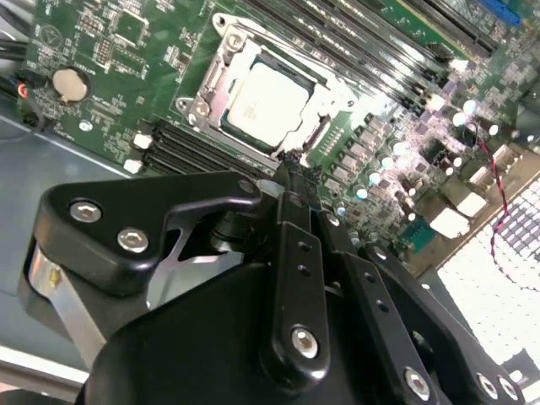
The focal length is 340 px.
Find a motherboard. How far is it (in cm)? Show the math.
Position in the image: (369, 89)
Endpoints: (51, 126), (514, 126)
Apparent size = 514 - 51 = 463 px
True size ≈ 31.3 cm
Depth = focal length · true size / apparent size = 340 · 31.3 / 463 = 23.0 cm
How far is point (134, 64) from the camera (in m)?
0.206
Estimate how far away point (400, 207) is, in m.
0.258
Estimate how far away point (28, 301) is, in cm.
8.1
